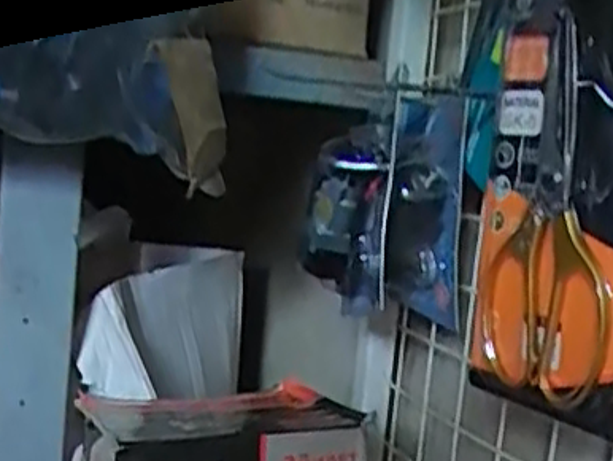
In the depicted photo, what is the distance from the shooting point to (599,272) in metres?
0.471

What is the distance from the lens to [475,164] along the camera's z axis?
2.130 feet

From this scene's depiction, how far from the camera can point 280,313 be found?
43.91 inches

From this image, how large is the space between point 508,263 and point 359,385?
321mm

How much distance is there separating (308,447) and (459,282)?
0.164 metres

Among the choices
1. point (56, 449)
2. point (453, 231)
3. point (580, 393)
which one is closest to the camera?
point (580, 393)

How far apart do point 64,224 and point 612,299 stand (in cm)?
46.5

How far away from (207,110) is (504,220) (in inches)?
8.31

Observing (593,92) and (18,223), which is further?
(18,223)

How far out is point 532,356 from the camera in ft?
1.636

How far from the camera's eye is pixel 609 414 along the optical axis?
0.463 metres

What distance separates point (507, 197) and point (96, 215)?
0.601 meters

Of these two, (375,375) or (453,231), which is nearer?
(453,231)

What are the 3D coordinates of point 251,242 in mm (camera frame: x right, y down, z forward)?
(-66, 14, 1104)

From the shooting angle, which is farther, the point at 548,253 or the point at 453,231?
the point at 453,231

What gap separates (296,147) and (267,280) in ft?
1.093

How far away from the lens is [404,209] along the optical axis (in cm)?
66.7

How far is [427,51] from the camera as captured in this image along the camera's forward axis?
0.783 m

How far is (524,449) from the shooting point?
647 millimetres

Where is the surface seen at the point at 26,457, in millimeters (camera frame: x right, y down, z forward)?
(-232, 187, 744)

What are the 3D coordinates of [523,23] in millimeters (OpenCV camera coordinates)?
(122, -117, 526)

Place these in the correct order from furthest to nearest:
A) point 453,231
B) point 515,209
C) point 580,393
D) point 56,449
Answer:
1. point 56,449
2. point 453,231
3. point 515,209
4. point 580,393

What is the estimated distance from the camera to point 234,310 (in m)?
1.013
